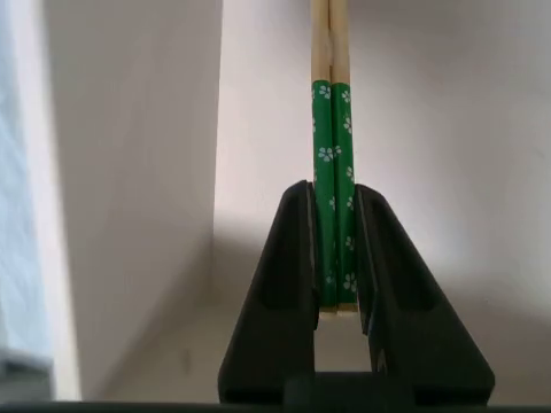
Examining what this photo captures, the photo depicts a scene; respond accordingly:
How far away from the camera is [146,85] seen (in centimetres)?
21.3

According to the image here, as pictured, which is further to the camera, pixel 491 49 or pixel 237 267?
pixel 237 267

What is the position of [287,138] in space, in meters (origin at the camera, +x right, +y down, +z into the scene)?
(0.009, -0.048, 0.266)

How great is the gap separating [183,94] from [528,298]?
262 millimetres

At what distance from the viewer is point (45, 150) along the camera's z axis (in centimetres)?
17.2

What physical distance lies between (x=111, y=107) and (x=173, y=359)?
164mm

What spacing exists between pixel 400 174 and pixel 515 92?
82mm

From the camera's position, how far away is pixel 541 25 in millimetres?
194

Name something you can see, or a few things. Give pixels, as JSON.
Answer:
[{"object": "chopsticks", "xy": [333, 138]}]

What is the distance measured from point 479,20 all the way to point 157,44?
0.182 m

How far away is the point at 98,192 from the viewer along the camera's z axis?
0.649 feet

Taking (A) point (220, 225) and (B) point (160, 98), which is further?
(A) point (220, 225)

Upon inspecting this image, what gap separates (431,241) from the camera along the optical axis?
248 millimetres

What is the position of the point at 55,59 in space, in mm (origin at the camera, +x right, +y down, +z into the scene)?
(-91, -62, 163)

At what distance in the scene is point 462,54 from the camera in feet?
0.695

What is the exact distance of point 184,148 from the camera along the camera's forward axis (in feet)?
0.835

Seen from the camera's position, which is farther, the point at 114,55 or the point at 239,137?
the point at 239,137

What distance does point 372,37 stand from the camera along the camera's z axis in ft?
0.742
